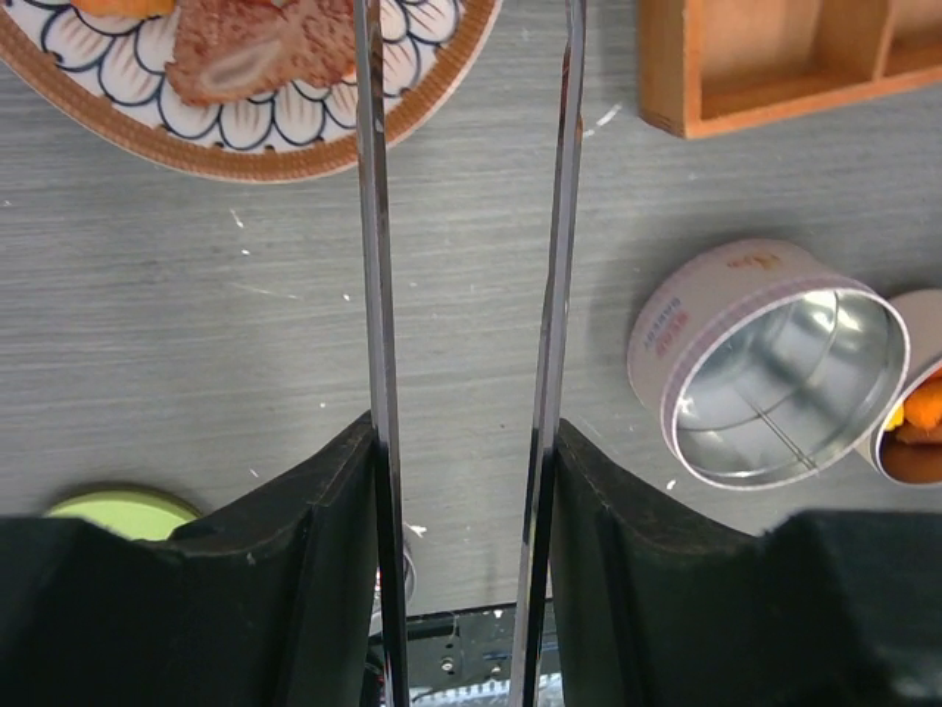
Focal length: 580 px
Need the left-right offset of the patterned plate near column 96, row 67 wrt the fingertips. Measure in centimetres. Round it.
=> left: 14 centimetres
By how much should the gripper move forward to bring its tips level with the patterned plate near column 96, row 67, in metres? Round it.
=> 0.15 metres
